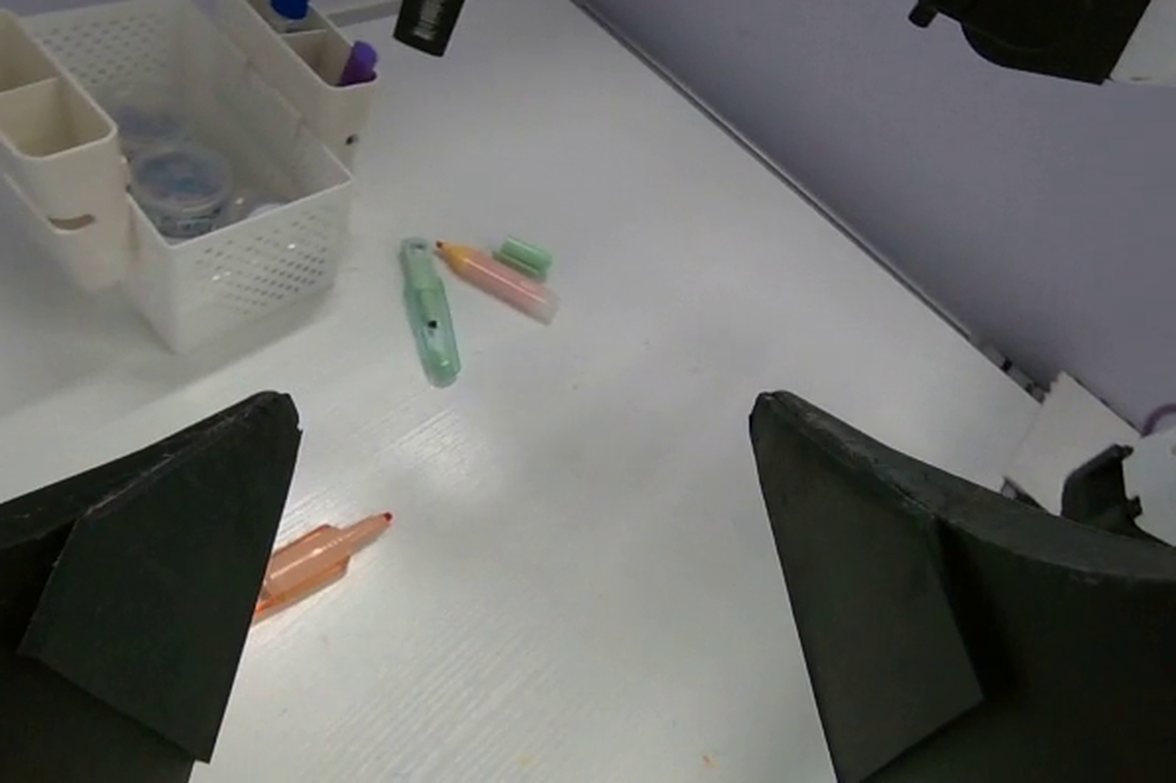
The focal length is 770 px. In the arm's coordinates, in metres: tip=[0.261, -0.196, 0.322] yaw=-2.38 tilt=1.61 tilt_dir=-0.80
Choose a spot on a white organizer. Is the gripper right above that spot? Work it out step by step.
White organizer: at (32, 75)
Where the gripper would land: (348, 755)
Error right in the picture: about -0.227 m
Error up in the picture: about 0.280 m
Picture right, in the arm's axes = (cos(yaw), sin(yaw)) = (cos(-2.38), sin(-2.38)) = (-0.724, -0.690)
Picture up, in the arm's axes = (-sin(yaw), cos(yaw)) = (0.690, -0.724)
Move = error right * picture right + error up * picture up = -0.227 * (-0.724, -0.690) + 0.280 * (0.690, -0.724) = (0.358, -0.046) m
New position = tip + move = (0.261, -0.196) + (0.358, -0.046) = (0.619, -0.242) m
Length of the move = sqrt(0.358^2 + (-0.046)^2) = 0.361 m
Lined up (within 0.02 m)? 0.361 >= 0.02, so no
